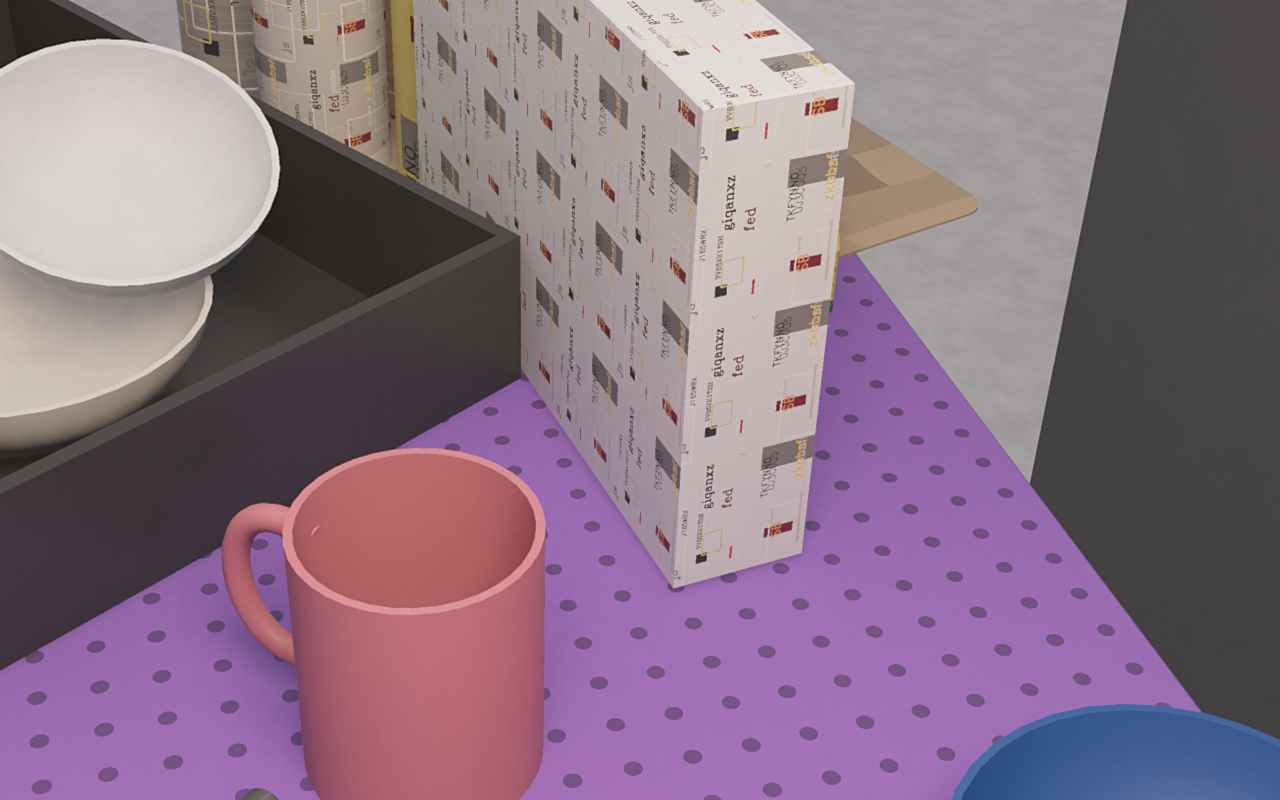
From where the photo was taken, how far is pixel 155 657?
69.1cm

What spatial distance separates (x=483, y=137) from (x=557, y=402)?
12.4 centimetres

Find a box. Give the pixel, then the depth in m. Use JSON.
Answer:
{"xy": [656, 243], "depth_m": 0.670}

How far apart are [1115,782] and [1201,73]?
60.9cm

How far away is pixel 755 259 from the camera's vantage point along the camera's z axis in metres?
0.65

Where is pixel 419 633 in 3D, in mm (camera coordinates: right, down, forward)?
(-68, 72, 571)

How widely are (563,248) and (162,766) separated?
10.25 inches

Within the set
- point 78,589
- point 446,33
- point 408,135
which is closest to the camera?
point 78,589

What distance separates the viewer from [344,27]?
931 mm

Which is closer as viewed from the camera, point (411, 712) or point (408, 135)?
point (411, 712)

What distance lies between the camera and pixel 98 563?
2.278 feet

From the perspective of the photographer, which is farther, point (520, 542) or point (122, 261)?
point (122, 261)

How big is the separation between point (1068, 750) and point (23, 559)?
372mm

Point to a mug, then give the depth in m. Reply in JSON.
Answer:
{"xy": [408, 667], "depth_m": 0.579}

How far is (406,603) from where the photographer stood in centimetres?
67.0

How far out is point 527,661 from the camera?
0.61m

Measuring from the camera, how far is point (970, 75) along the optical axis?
128.20 inches

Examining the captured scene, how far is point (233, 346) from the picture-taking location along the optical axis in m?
0.85

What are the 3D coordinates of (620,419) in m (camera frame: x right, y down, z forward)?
(-0.008, 0.008, 0.744)
